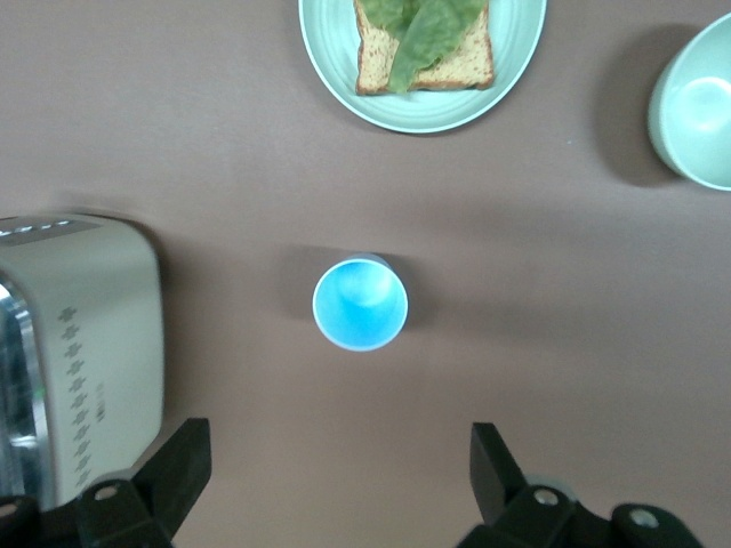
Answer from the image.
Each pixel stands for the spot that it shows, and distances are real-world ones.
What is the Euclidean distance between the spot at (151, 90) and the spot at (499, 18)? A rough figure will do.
31 cm
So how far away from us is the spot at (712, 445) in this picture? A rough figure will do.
47 cm
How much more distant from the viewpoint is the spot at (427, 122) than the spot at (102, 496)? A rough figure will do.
28 cm
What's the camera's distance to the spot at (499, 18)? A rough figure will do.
37 cm
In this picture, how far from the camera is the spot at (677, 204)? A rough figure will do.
41 cm
